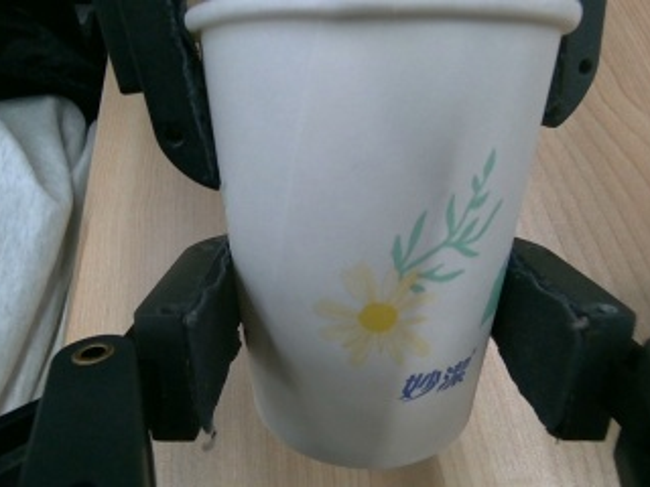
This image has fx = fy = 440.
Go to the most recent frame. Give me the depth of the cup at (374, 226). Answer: 6.4 cm
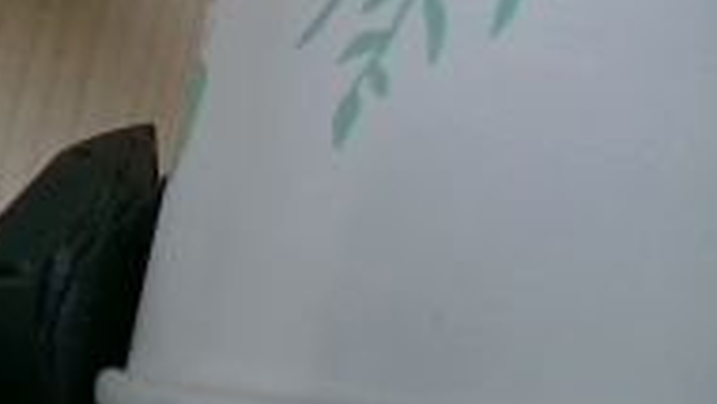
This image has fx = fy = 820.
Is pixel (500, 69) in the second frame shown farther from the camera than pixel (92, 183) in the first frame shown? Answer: No
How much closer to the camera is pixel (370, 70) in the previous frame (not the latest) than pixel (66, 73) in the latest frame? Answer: 11.8 cm
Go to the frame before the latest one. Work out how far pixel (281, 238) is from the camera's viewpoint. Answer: 6.8 cm
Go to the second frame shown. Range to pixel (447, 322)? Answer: 6.1 cm
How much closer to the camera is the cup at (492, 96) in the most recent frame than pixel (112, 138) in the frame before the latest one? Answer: 15.9 cm
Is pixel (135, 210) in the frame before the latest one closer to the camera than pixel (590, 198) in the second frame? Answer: No
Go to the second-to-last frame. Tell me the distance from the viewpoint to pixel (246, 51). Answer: 5.9 cm
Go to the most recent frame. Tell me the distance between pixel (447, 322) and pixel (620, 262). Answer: 1.4 cm
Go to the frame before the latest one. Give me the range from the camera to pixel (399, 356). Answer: 7.4 cm
